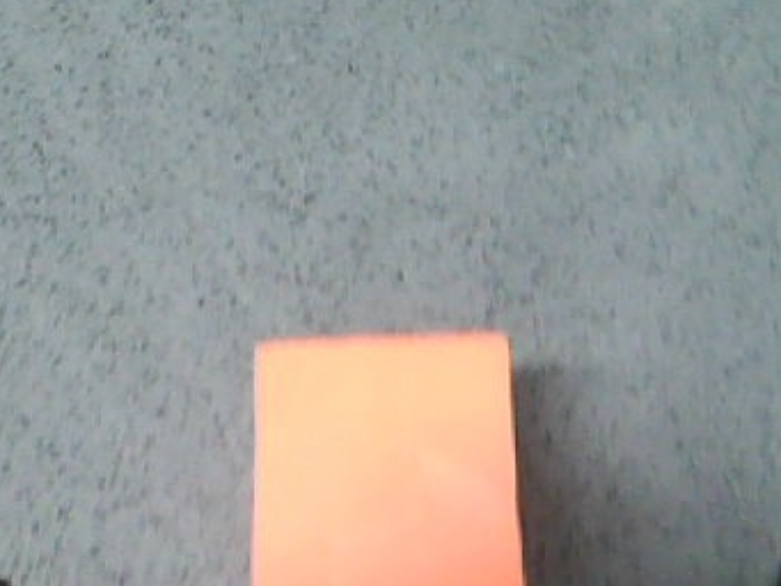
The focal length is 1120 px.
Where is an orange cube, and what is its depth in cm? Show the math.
Position in the image: (385, 523)
Edges: (255, 497), (516, 497)
Apparent span = 516 − 255 = 261 px
Actual span ≈ 5.7 cm
Distance = focal length × actual span ÷ apparent span = 1120 × 5.7 ÷ 261 = 24.5 cm
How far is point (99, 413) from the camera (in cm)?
32.1
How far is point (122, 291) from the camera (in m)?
0.338
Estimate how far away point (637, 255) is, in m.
0.341
